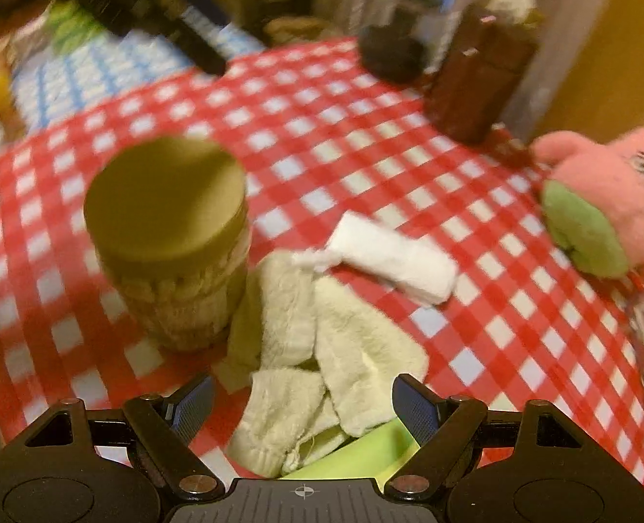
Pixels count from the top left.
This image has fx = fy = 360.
the rolled white towel at (394, 260) range from camera	30.9 cm
the crumpled cream terry cloth at (329, 340) camera range	21.7 cm
the green tissue pack at (353, 456) distance from lens	15.3 cm
more distant: the point at (136, 71) or the point at (450, 416)	the point at (136, 71)
